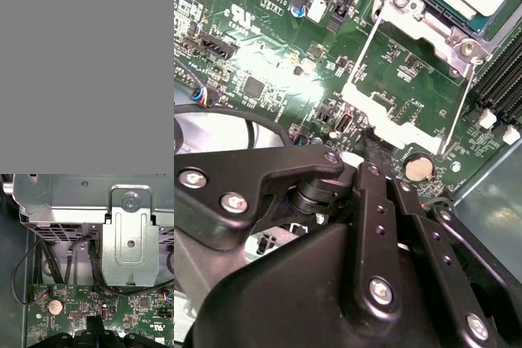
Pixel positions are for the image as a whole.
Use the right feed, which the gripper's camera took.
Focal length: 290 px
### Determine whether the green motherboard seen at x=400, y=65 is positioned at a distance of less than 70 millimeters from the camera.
No.

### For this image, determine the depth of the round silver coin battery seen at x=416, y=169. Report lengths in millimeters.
Approximately 203 millimeters.

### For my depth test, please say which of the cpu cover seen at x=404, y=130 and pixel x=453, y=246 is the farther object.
The cpu cover seen at x=404, y=130.

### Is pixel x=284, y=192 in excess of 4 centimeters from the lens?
Yes.

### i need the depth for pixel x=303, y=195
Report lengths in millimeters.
Approximately 109 millimeters.

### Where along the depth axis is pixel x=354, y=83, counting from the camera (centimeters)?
Approximately 17.7 centimeters.

